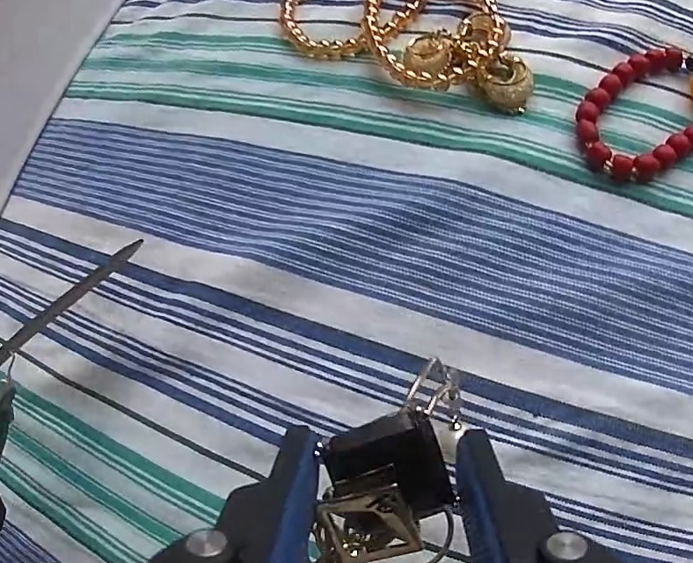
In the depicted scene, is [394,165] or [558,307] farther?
[394,165]

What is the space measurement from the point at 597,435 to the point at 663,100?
139 millimetres

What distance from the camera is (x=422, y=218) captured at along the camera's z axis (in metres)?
0.19

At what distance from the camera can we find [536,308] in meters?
0.17

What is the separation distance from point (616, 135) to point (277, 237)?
0.450 ft

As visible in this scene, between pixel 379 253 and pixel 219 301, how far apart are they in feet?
0.20

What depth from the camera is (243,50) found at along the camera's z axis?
24.6 cm

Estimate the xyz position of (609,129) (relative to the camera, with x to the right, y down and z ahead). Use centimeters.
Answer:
(10.2, -6.0, 18.8)

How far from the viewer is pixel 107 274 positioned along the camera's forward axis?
21.7 cm

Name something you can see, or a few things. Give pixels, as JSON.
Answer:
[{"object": "red bead bracelet", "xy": [644, 113]}]

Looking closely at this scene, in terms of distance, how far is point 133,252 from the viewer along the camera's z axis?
0.714 feet

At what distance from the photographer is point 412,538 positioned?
117 millimetres

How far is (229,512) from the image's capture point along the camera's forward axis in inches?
3.44

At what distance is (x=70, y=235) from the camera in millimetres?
231

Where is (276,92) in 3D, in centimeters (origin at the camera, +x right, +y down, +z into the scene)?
(-3.2, -8.4, 23.0)

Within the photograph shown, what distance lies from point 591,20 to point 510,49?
0.147ft

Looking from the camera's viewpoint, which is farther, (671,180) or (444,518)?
(671,180)

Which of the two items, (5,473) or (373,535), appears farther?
(5,473)
